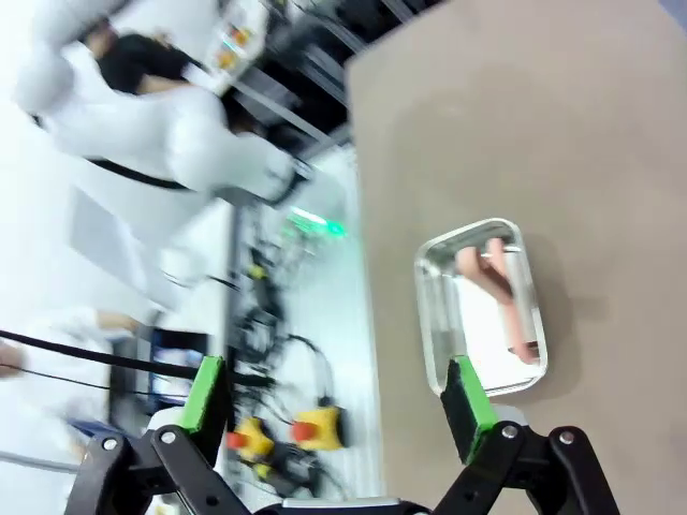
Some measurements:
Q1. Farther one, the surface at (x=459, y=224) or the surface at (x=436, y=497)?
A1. the surface at (x=459, y=224)

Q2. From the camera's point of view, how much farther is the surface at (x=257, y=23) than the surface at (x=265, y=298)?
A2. 75.6 cm

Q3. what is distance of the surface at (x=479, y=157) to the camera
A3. 49.7 cm

